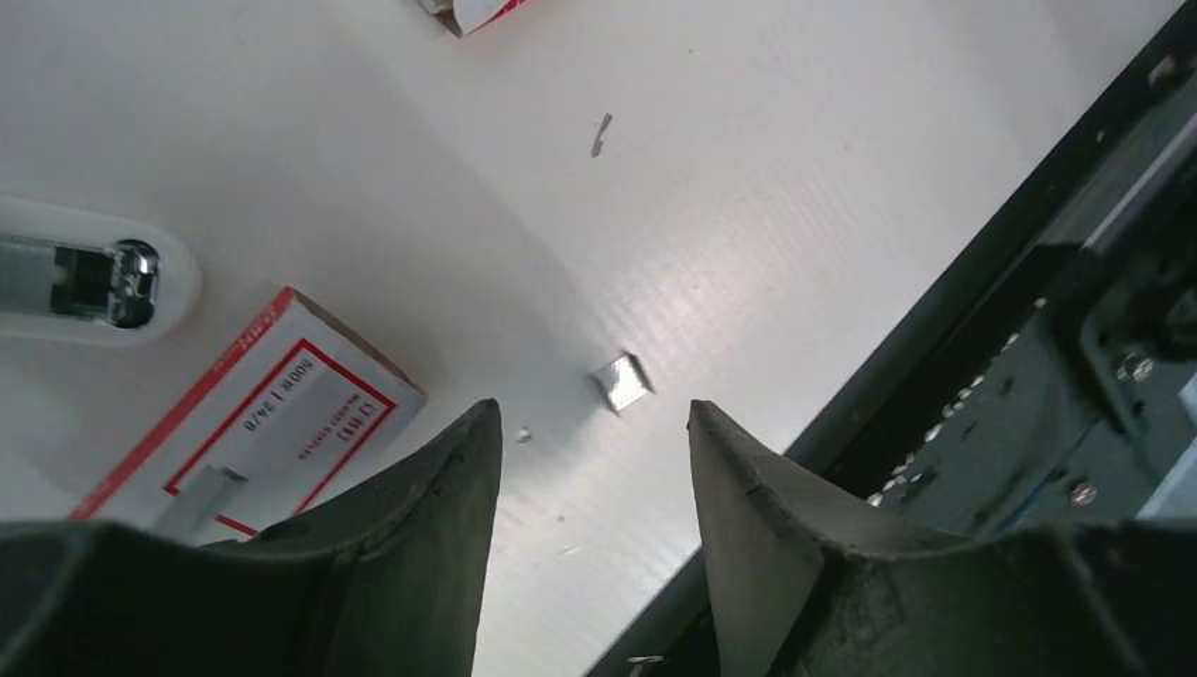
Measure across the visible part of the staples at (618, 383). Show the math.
Physical size ≈ 1.5 cm
Endpoints: (602, 394), (644, 368)
Size in pixels = √((644 - 602)² + (394 - 368)²) = 49 px
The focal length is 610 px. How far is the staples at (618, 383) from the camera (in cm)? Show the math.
Depth = focal length × physical size / size in pixels = 610 × 1.5 / 49 = 18.7 cm
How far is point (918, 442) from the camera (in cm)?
21.8
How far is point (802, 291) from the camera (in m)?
0.194
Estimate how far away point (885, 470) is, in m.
0.216
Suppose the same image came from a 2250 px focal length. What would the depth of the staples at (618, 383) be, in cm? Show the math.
Depth = focal length × physical size / size in pixels = 2250 × 1.5 / 49 = 68.9 cm
